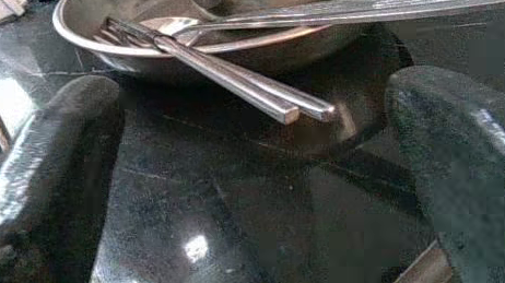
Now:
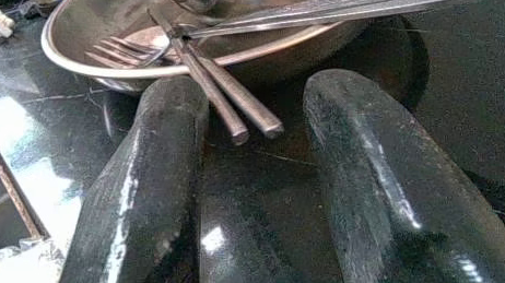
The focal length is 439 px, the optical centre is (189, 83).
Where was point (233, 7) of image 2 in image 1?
[236, 6]
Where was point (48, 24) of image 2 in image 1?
[61, 3]
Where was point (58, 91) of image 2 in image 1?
[62, 67]
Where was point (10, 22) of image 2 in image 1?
[24, 1]
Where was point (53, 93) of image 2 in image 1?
[57, 69]
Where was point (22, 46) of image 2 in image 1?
[32, 25]
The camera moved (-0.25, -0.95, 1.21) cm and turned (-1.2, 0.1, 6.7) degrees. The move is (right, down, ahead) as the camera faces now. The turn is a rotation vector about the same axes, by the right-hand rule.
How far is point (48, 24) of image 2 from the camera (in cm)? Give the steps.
In image 1: (61, 3)
Lens distortion: small
Corrected for the turn = (61, 3) rotated by (1.2, -0.1, -6.7) degrees = (51, 9)
Parallax in y = 9 - 24 = -15 px
Pixels from centre = 9 - 83 = -74 px
Depth = (focal length * move down - pixels from centre * move ahead) / parallax = (439 * (-0.95) - (-74) * 1.21) / (-15) = (-417.05 - (-89.54)) / (-15) = -327.51 / (-15) = 21.8 cm
